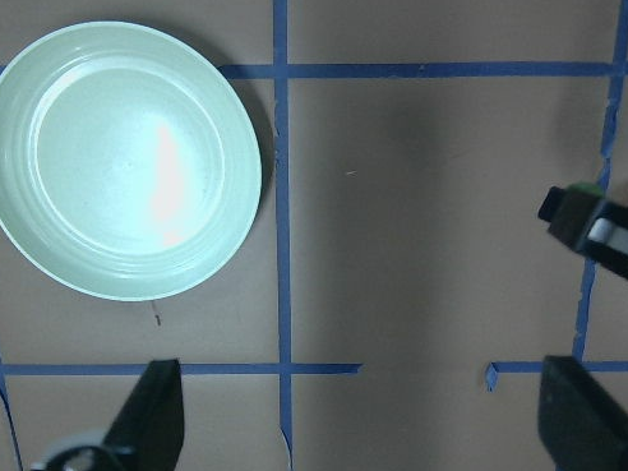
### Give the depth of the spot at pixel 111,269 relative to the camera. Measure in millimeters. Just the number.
452

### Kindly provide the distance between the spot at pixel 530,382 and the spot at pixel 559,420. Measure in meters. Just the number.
0.388

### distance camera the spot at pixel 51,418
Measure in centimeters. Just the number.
50.6

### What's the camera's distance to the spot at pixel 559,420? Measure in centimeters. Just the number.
13.4

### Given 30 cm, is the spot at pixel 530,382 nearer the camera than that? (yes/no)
no

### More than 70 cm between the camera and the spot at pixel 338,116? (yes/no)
no

